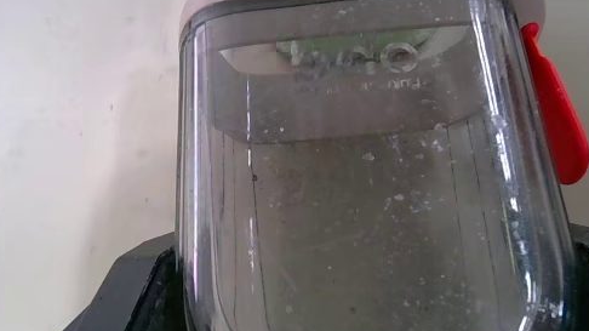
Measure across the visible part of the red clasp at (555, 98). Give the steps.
Actual span ~ 3.3 cm
Opposite edges: (534, 24), (579, 180)
Span in pixels = sqrt((579 - 534)**2 + (180 - 24)**2) = 162 px
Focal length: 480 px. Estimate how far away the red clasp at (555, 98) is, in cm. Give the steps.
Depth = focal length * actual span / span in pixels = 480 * 3.3 / 162 = 9.8 cm
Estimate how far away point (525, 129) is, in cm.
8.0
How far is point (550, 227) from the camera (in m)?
0.07
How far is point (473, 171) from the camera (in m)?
0.08
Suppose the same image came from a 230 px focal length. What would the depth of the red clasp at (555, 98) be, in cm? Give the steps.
Depth = focal length * actual span / span in pixels = 230 * 3.3 / 162 = 4.7 cm
